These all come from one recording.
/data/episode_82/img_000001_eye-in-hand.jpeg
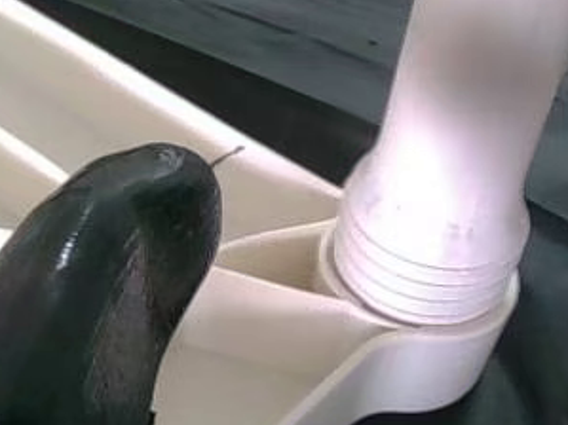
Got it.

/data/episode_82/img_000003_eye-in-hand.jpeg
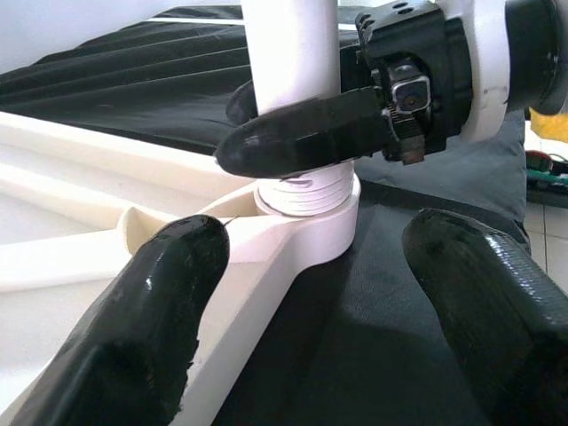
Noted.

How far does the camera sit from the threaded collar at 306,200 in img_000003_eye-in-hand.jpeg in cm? Roughly 18.8 centimeters
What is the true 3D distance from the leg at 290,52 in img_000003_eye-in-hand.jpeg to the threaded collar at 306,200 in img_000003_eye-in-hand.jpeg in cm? Roughly 7.6 centimeters
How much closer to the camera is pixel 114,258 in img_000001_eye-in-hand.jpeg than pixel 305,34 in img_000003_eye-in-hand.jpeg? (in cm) 5.8 centimeters
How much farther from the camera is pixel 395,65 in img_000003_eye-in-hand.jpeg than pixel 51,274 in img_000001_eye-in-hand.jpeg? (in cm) 5.6 centimeters
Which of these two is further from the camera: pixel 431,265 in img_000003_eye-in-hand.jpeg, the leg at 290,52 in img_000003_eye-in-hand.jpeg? The leg at 290,52 in img_000003_eye-in-hand.jpeg
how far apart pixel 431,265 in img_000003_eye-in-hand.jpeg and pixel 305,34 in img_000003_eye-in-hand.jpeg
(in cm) Roughly 9.4 centimeters
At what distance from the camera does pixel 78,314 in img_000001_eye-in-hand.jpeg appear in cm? Roughly 6.8 centimeters
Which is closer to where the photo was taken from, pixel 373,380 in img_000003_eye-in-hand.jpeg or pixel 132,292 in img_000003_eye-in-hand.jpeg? Pixel 132,292 in img_000003_eye-in-hand.jpeg
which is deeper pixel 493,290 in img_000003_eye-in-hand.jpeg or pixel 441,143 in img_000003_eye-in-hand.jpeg Pixel 441,143 in img_000003_eye-in-hand.jpeg
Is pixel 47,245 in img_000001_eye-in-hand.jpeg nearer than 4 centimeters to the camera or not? No
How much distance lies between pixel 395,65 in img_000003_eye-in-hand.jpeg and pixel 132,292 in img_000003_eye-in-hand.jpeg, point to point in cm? Roughly 11.0 centimeters
